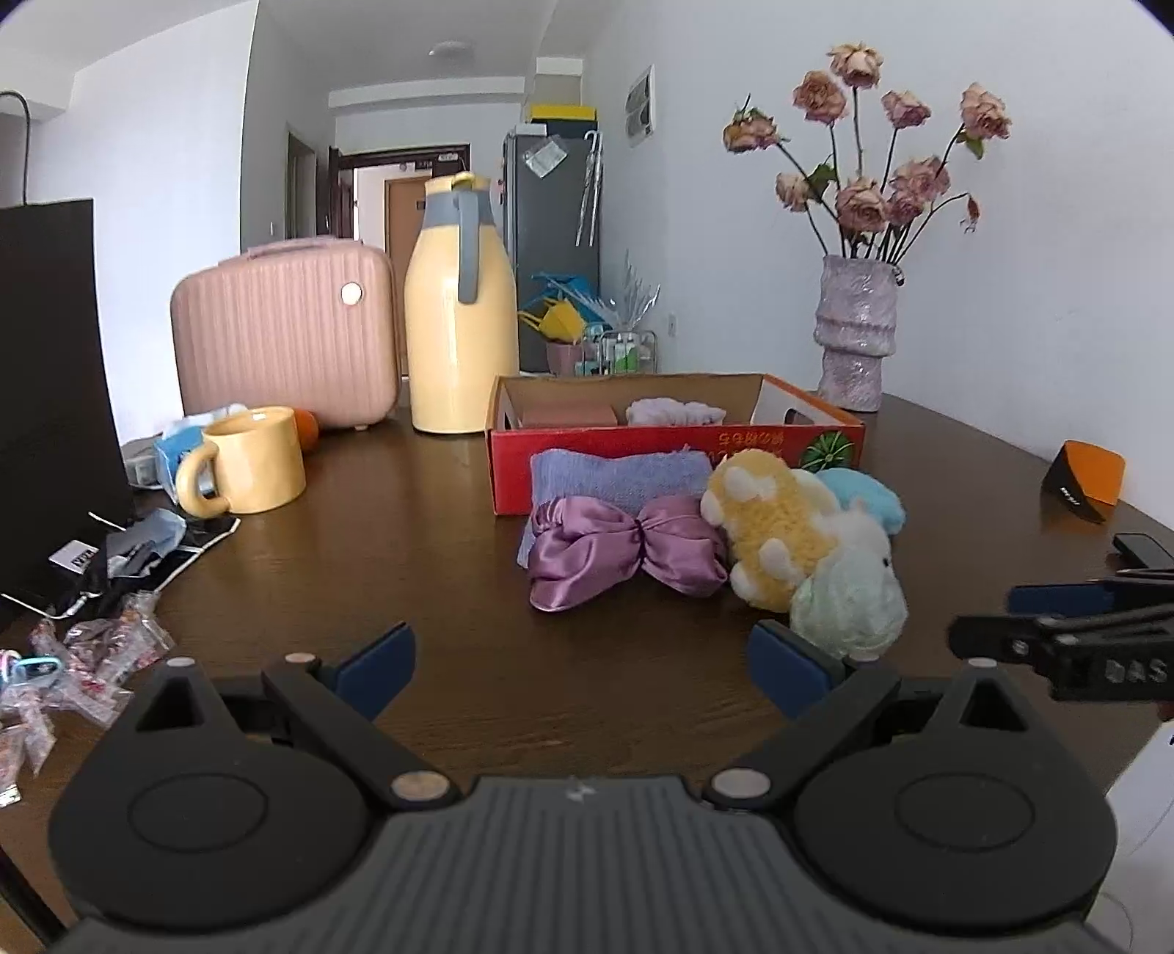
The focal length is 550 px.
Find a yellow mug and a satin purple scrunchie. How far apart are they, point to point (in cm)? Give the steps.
Yellow mug: pixel (250, 448), depth ≈ 41.4 cm
Satin purple scrunchie: pixel (588, 548), depth ≈ 30.8 cm
Gap across the image ≈ 30.1 cm
Depth gap = 41.4 - 30.8 = 10.6 cm
Straight-line distance = √(gap across the image² + depth gap²) = √(30.1² + 10.6²) = 31.9 cm
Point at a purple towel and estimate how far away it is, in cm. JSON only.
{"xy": [625, 481], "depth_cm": 37.4}
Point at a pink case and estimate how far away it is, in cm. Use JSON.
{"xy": [271, 326], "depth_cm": 56.4}
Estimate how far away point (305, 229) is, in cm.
335.1
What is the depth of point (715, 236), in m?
1.643
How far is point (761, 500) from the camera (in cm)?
29.9
